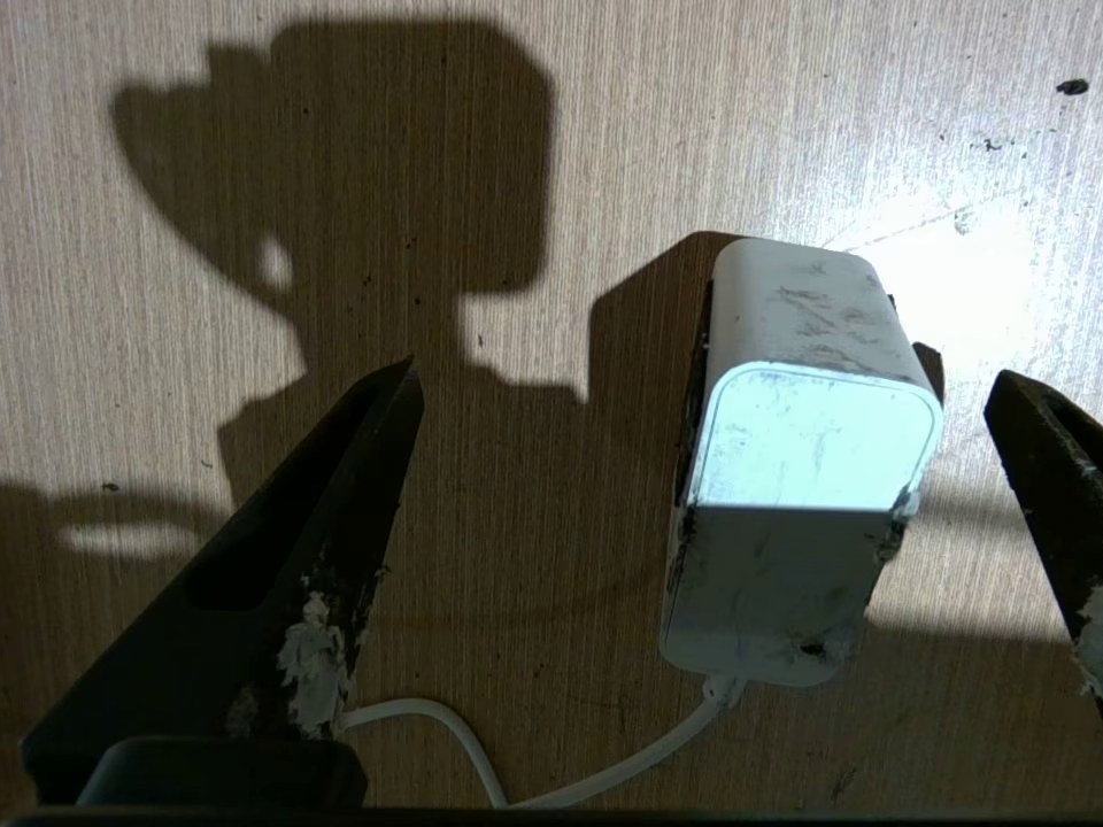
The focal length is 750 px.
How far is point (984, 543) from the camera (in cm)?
17.2
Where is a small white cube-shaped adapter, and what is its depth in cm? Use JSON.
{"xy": [812, 403], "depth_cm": 9.8}
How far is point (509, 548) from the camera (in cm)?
16.9
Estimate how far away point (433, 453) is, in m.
0.163
